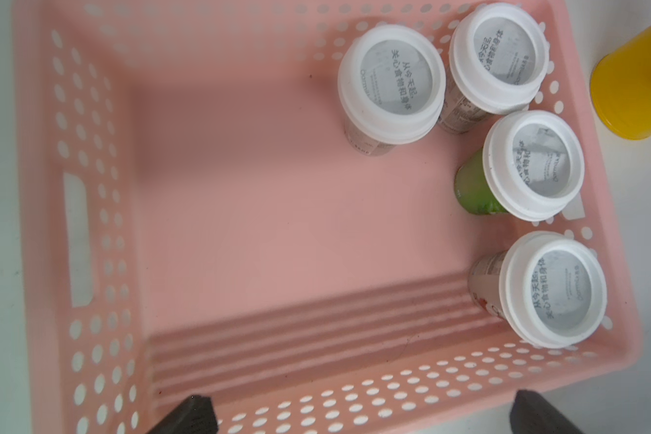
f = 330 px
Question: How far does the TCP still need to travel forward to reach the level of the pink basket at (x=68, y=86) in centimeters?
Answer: 13.6 centimeters

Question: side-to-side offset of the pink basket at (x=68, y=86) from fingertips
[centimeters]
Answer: left 16.7 centimeters

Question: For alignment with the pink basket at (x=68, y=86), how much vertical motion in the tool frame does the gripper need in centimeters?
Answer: up 6.8 centimeters

